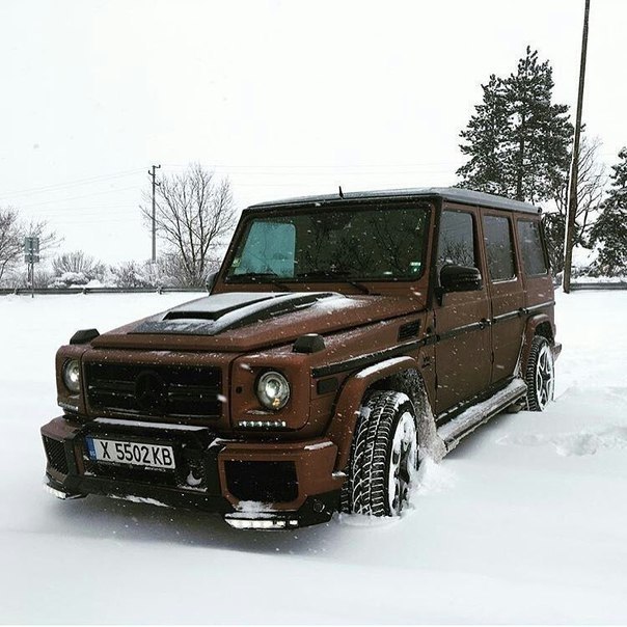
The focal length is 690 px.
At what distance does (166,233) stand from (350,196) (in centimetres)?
4342

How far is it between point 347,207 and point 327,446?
79.1 inches

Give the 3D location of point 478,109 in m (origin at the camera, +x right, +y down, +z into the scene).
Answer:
(8.66, -10.74, 36.47)

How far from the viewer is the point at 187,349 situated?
3195 mm

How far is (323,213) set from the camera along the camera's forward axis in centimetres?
463

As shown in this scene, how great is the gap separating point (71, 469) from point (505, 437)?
309 cm

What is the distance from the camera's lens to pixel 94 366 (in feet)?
11.1

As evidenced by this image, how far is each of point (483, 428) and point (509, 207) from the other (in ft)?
6.06

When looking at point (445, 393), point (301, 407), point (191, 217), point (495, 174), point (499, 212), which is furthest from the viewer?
point (191, 217)

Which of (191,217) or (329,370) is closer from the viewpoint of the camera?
(329,370)

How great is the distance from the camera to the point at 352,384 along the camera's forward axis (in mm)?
3230

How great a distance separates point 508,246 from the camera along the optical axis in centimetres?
568

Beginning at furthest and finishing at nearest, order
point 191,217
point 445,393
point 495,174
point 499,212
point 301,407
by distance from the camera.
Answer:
1. point 191,217
2. point 495,174
3. point 499,212
4. point 445,393
5. point 301,407

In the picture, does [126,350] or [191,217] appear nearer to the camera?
[126,350]

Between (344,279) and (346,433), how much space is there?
54.5 inches

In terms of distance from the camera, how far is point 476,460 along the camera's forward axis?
4.49 meters

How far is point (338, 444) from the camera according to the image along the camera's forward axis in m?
3.14

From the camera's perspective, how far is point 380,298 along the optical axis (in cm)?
402

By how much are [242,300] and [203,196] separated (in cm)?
4356

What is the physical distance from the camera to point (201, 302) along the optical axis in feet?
12.9

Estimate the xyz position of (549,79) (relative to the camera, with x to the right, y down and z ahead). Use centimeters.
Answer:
(1226, -1215, 3597)

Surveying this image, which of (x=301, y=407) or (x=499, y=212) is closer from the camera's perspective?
(x=301, y=407)

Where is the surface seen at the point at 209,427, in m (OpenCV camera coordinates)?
(-0.47, 0.51, 3.10)
